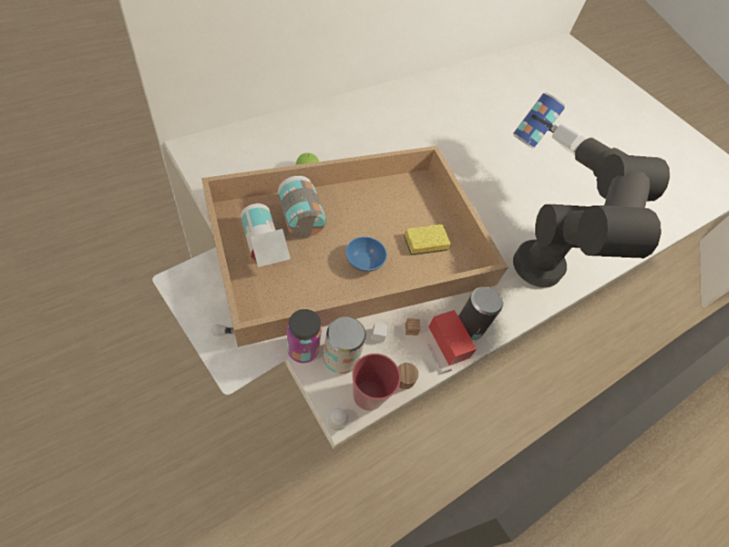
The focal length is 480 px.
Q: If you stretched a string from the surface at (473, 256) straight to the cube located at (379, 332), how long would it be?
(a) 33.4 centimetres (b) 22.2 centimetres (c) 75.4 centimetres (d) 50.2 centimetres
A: (a)
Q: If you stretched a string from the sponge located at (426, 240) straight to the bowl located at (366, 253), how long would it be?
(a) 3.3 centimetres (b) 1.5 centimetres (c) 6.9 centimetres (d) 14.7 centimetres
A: (d)
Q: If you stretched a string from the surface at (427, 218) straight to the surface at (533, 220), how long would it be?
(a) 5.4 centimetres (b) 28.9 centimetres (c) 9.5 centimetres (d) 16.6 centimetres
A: (b)
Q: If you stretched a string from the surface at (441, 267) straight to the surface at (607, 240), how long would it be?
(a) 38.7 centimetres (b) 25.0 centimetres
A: (a)
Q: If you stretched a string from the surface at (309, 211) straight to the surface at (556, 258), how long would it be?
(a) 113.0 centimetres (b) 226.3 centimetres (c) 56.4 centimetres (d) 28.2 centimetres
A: (c)
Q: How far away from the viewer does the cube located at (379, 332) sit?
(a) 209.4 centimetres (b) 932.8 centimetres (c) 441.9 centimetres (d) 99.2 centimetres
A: (d)
